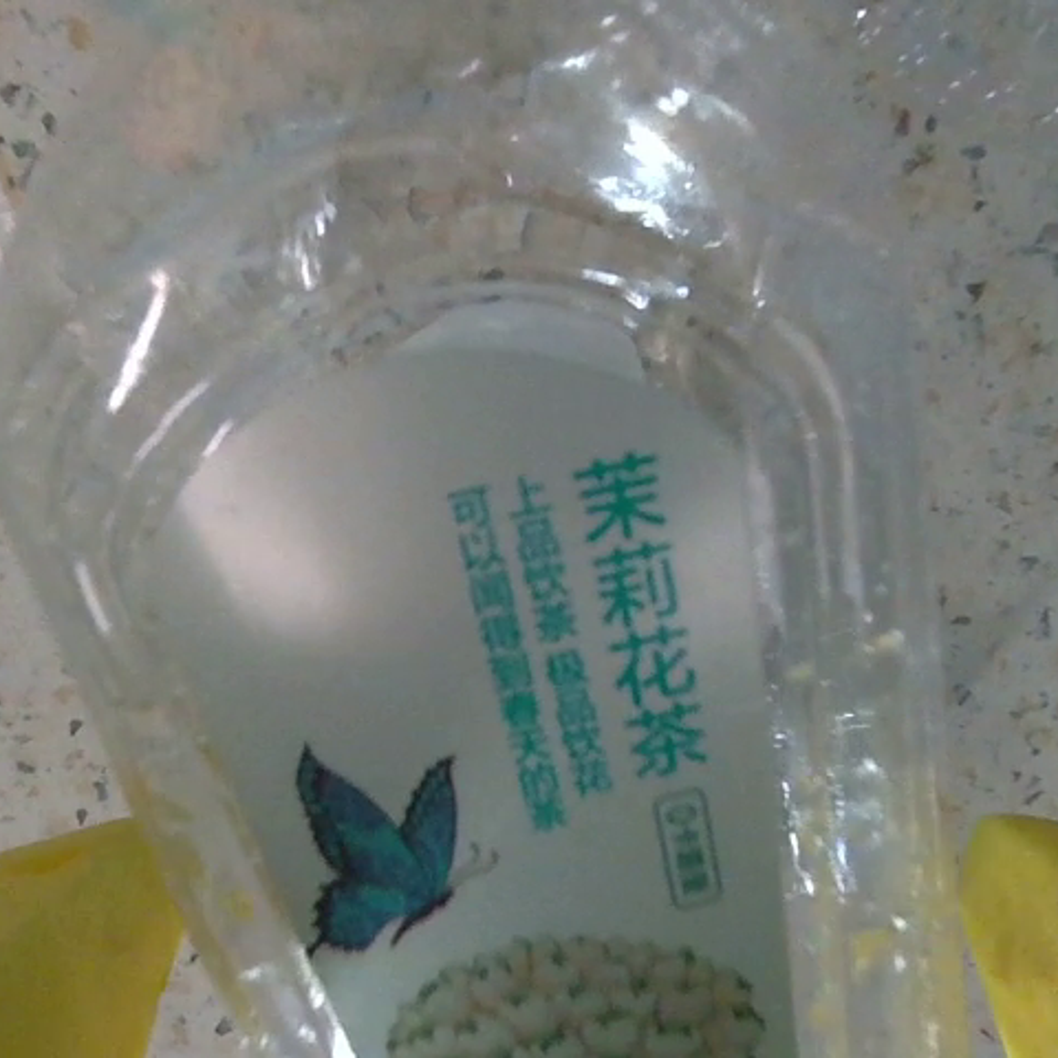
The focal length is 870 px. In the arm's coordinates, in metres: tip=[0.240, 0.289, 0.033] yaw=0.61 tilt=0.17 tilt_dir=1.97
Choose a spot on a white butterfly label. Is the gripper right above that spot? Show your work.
White butterfly label: at (534, 730)
Going straight down, the gripper lands at: (562, 752)
Error right in the picture: about -0.002 m
Error up in the picture: about 0.037 m
Picture right, in the arm's axes = (cos(yaw), sin(yaw)) = (cos(0.61), sin(0.61)) = (0.820, 0.573)
Picture up, in the arm's axes = (-sin(yaw), cos(yaw)) = (-0.573, 0.820)
Move = error right * picture right + error up * picture up = -0.002 * (0.820, 0.573) + 0.037 * (-0.573, 0.820) = (-0.023, 0.029) m
Target = tip + move = (0.240, 0.289) + (-0.023, 0.029) = (0.217, 0.318) m
Distance to move = sqrt((-0.023)^2 + 0.029^2) = 0.037 m
Lined up (within 0.02 m)? 0.037 >= 0.02, so no
